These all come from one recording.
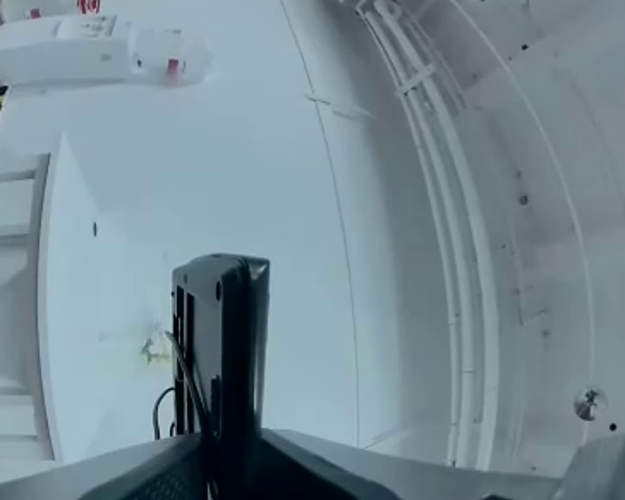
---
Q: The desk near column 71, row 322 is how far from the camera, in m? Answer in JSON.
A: {"answer_m": 0.51}
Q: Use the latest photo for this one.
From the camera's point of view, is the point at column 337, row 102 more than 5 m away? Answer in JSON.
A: {"answer": false}
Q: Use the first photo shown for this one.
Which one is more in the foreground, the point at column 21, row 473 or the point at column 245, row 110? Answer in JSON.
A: {"answer": "point at column 21, row 473"}
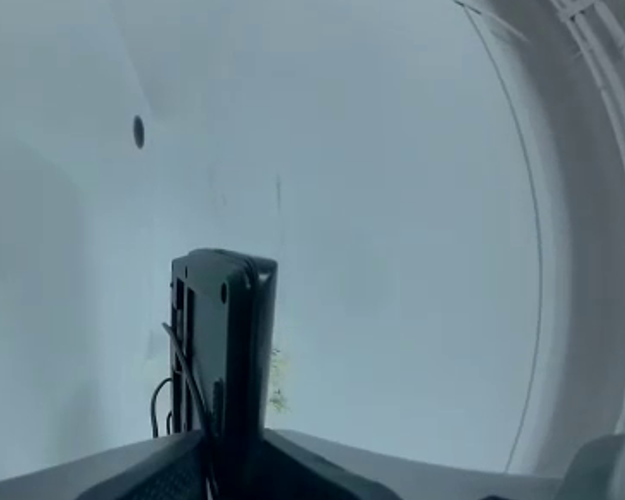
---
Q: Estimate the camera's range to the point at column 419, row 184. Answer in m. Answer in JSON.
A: {"answer_m": 0.80}
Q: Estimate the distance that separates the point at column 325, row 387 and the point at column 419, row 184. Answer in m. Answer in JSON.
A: {"answer_m": 0.64}
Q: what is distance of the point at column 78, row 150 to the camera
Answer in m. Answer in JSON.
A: {"answer_m": 0.24}
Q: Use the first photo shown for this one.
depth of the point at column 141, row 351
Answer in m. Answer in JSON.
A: {"answer_m": 0.87}
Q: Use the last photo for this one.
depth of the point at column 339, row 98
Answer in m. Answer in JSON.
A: {"answer_m": 0.75}
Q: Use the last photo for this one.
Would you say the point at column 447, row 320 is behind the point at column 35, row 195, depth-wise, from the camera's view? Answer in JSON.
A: {"answer": true}
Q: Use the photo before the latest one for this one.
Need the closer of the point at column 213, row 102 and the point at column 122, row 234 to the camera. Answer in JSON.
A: {"answer": "point at column 122, row 234"}
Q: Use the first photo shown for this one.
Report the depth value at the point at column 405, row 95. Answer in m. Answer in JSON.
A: {"answer_m": 2.05}
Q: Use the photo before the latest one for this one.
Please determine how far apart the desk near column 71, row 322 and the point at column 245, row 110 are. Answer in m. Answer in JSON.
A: {"answer_m": 1.59}
